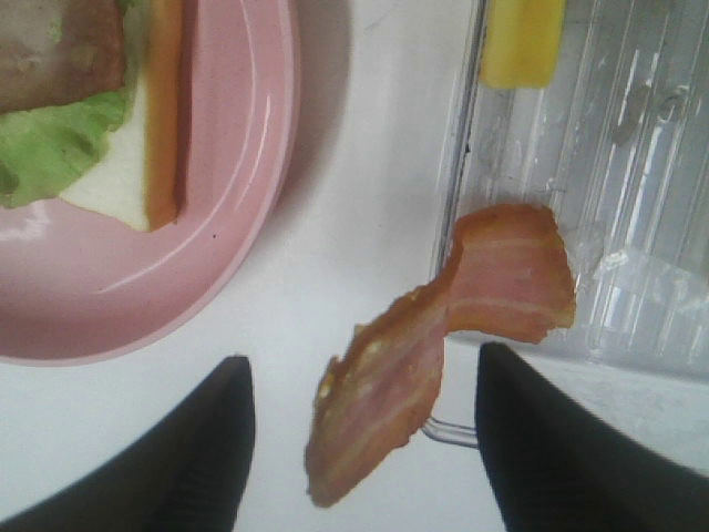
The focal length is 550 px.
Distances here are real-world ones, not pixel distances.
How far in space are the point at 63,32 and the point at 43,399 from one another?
0.161m

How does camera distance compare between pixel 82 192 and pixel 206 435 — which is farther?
pixel 82 192

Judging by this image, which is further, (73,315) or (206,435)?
(73,315)

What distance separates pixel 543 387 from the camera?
0.098 m

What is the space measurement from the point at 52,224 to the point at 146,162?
0.061 metres

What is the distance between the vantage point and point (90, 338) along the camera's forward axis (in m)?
0.204

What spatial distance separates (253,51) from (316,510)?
0.618 ft

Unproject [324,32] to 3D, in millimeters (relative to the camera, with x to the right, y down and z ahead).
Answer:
(-10, -72, 187)

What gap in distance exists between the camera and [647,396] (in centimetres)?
20.5

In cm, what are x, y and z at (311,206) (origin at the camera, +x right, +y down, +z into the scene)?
(-1.6, -1.4, 20.4)

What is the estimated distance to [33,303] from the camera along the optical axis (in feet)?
0.716

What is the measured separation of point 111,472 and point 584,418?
7.0cm

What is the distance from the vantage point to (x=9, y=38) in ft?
0.564

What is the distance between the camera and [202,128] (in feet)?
0.644

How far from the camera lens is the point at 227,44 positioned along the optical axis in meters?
0.185

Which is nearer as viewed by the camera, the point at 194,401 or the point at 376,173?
the point at 194,401

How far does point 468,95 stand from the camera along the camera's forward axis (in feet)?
0.609
